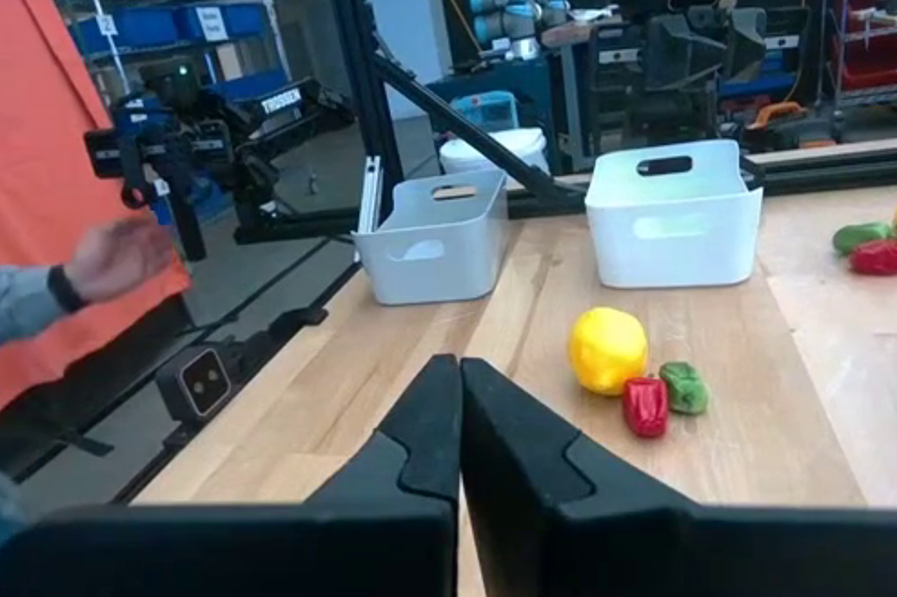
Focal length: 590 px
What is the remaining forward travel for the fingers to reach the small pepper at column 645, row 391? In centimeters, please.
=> 20.8 cm
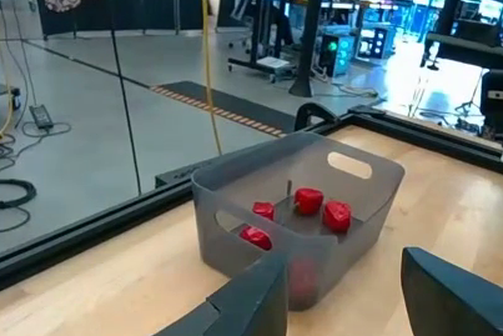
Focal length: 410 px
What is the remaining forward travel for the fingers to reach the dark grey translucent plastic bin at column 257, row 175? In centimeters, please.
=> 31.8 cm
